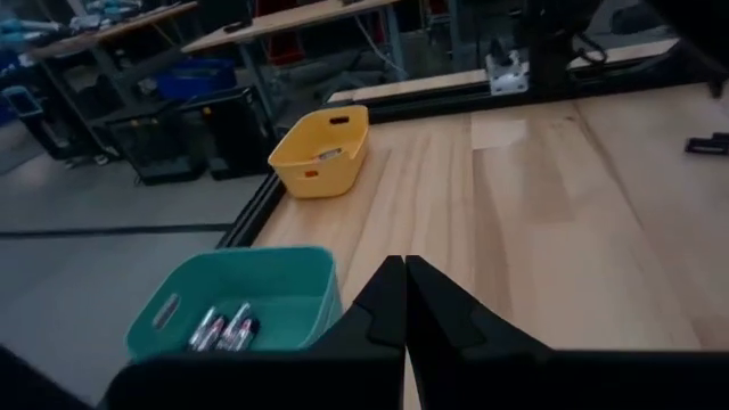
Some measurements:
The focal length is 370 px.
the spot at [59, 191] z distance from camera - 3.1m
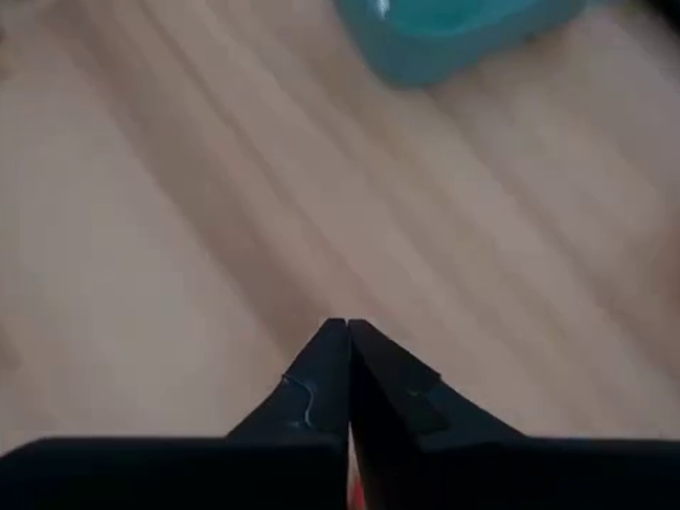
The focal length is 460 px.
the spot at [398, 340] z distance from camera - 0.2m
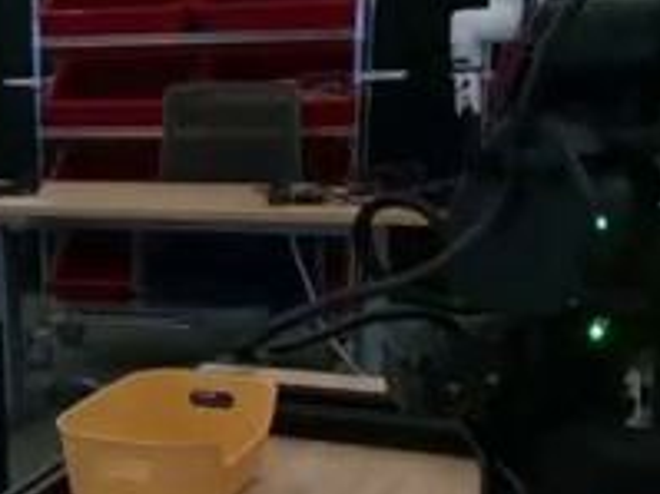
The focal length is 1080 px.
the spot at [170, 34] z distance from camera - 4.0m
